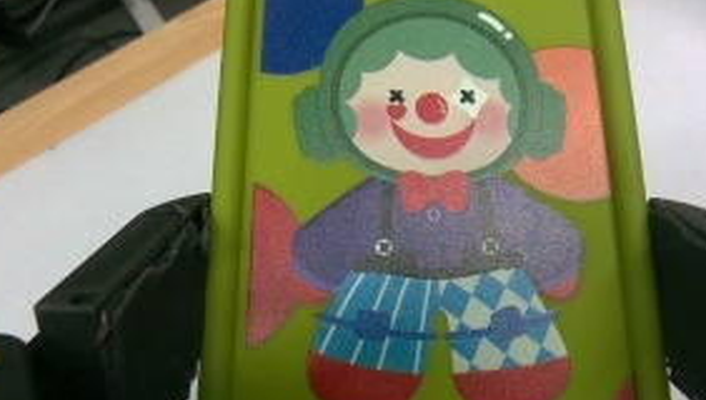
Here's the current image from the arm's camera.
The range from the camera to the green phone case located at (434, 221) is 3.4 in.
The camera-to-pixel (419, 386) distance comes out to 3.2 in.
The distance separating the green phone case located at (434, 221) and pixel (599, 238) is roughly 1.0 in.
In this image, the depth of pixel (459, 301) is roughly 3.3 in.
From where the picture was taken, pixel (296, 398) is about 3.2 in away.
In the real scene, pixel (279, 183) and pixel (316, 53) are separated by 0.9 in, point to point.
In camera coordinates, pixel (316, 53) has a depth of 3.7 in.
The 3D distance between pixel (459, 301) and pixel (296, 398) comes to 1.1 in.
